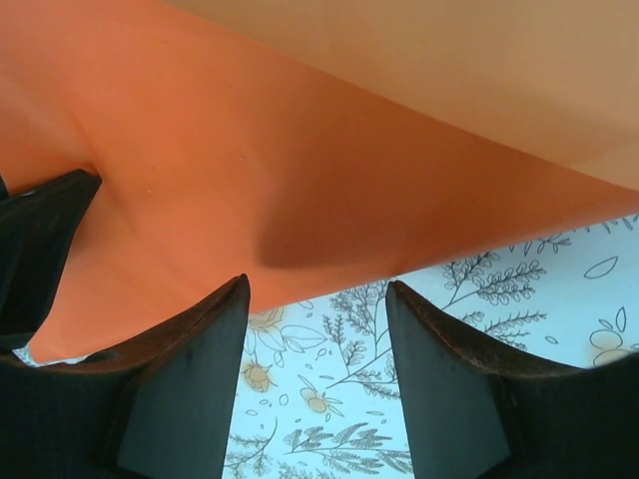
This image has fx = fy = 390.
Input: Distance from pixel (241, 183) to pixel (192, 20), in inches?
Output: 2.4 inches.
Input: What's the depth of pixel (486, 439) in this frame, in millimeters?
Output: 63 millimeters.
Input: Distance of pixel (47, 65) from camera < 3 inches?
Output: Nope.
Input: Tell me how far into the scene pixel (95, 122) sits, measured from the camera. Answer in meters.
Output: 0.171 meters.
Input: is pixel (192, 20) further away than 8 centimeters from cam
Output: Yep.
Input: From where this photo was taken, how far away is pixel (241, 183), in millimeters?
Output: 159 millimeters.
